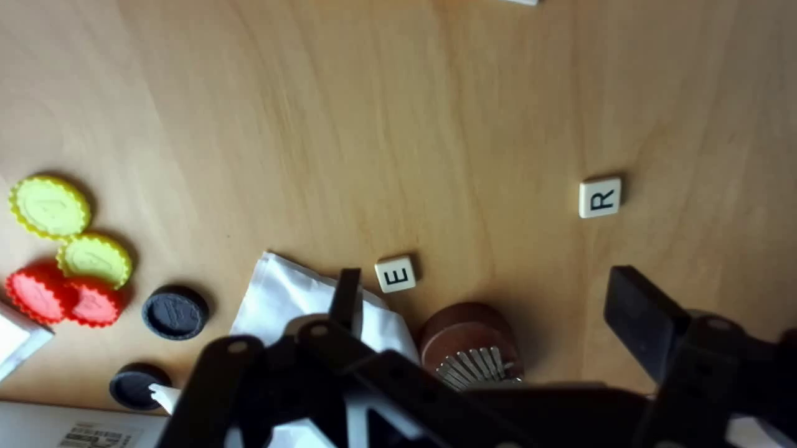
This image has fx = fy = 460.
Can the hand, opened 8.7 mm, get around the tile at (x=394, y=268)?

nope

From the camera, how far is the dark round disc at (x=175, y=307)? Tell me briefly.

Around 238 mm.

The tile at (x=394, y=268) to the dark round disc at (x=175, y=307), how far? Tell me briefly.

Somewhere around 116 mm.

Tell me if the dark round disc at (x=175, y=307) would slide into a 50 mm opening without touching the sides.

yep

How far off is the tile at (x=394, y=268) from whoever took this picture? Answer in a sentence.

That's 234 mm.

